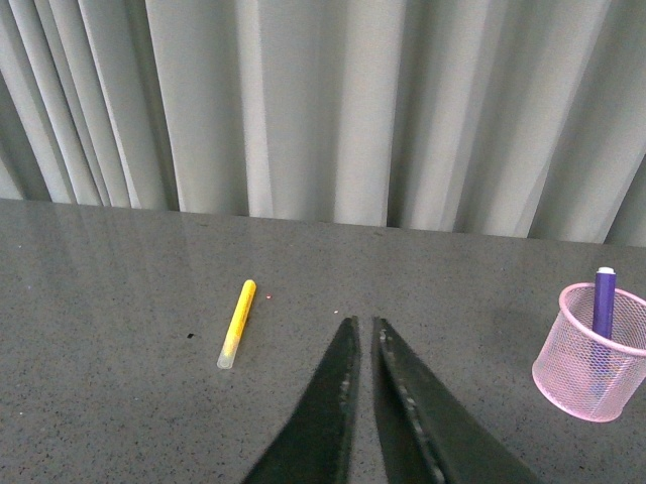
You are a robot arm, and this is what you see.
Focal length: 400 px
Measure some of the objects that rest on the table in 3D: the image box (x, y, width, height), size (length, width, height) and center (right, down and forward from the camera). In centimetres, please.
- yellow marker: [217, 279, 39, 90]; [12.3, 1.5, 1.5]; [-9.4, 8.9, 45.0] cm

